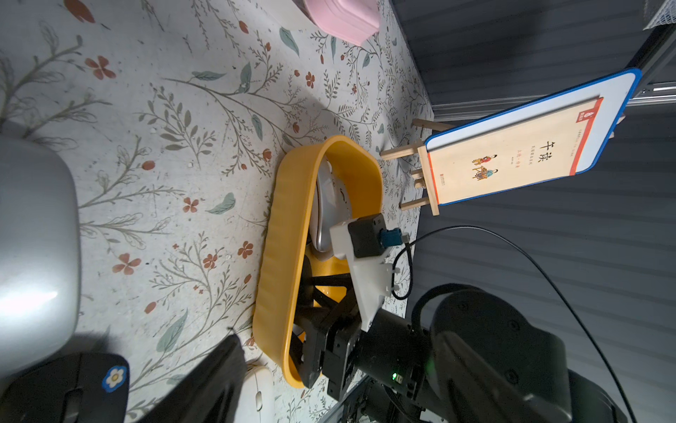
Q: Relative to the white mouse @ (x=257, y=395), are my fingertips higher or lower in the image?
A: higher
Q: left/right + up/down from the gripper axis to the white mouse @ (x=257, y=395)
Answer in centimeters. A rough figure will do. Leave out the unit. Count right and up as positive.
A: -8, -18
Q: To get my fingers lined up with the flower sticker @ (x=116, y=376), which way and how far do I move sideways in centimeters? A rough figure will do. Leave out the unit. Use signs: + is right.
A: -14
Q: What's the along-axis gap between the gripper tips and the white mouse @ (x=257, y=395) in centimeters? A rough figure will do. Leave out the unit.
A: 7
